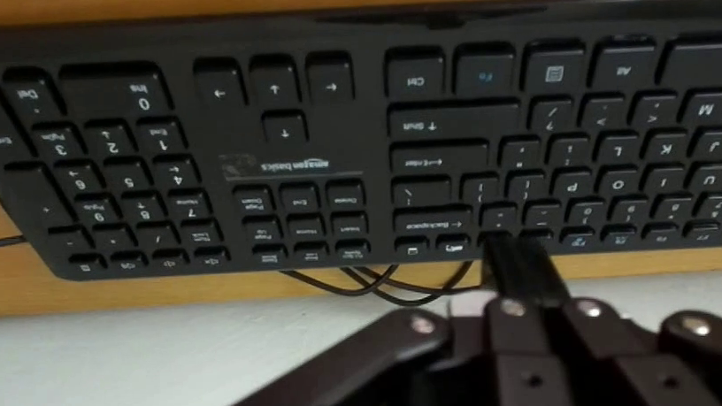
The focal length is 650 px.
camera range to the point at (154, 35)	21.5 centimeters
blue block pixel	no blue block in view
keyboard pixel	(315, 149)
real distance the point at (648, 380) to the point at (368, 302)	30.8 centimeters
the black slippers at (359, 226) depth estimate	no black slippers in this image
